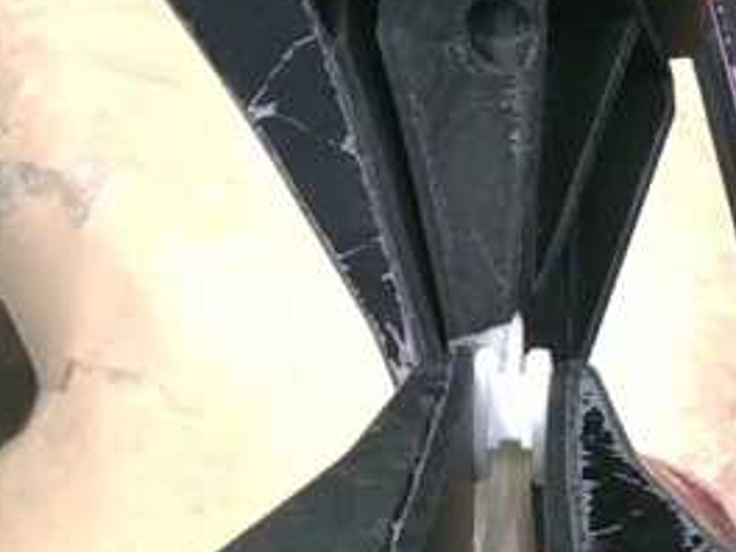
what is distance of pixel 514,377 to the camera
Pixel 514,377 sits about 14.2 cm away.
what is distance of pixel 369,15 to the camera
Pixel 369,15 sits about 14.5 cm away.
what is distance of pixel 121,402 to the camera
Pixel 121,402 sits about 46.9 cm away.
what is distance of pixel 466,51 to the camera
Pixel 466,51 sits about 14.0 cm away.
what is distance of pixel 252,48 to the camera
Pixel 252,48 sits about 14.8 cm away.
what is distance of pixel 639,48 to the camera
Pixel 639,48 sits about 17.5 cm away.
